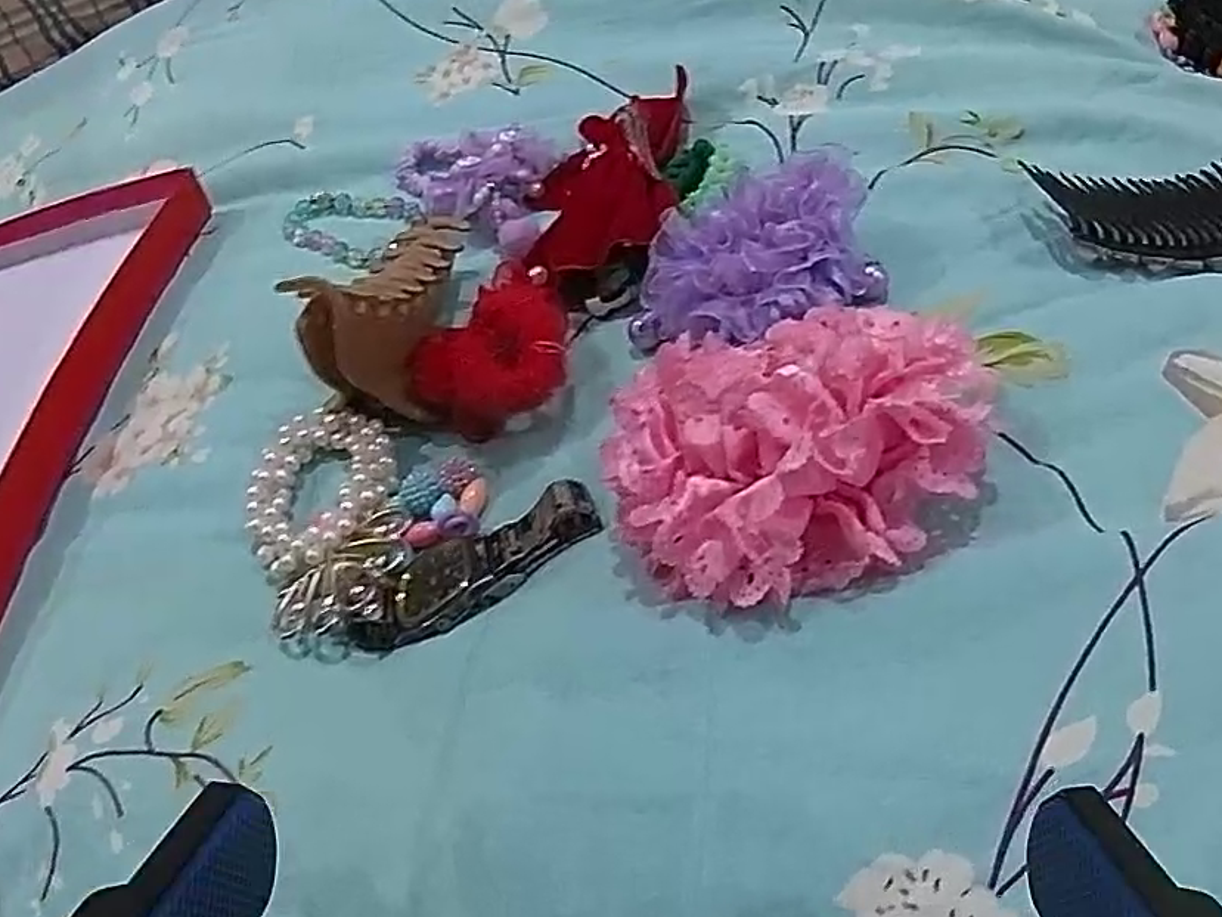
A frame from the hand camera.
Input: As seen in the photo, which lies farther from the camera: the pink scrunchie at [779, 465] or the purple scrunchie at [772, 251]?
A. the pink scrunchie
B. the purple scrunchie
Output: B. the purple scrunchie
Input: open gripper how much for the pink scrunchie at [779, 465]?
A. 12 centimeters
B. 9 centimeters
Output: B. 9 centimeters
